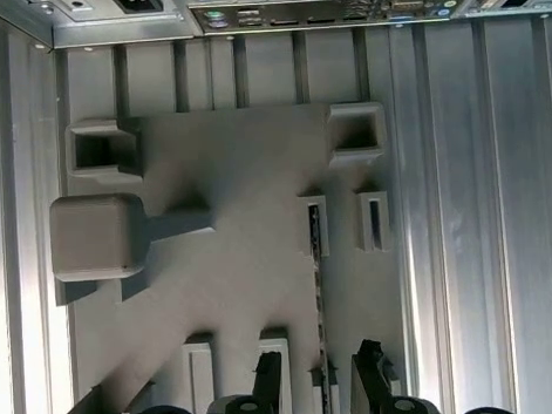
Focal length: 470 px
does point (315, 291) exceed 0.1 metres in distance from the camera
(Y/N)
Y
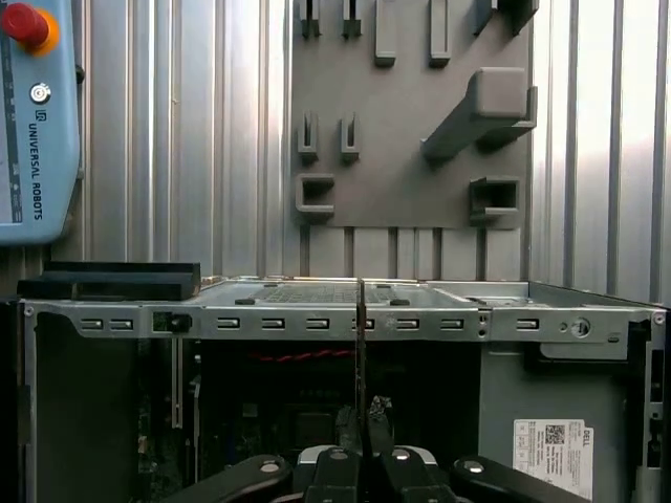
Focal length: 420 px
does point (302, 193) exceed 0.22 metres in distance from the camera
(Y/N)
Y
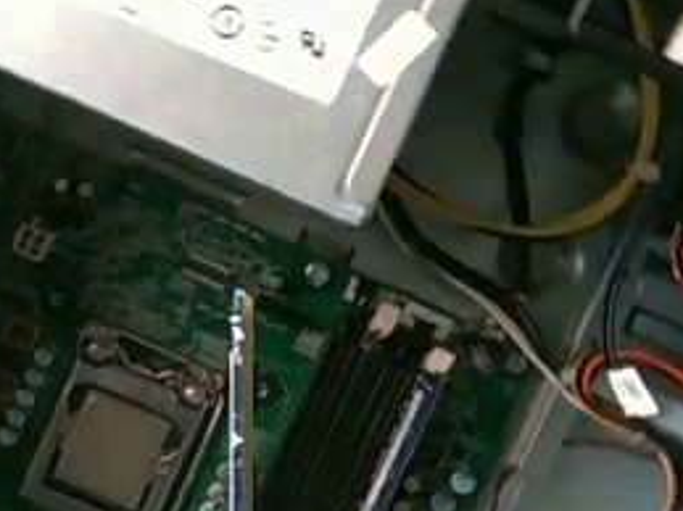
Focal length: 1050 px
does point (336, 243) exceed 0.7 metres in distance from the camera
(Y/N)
N
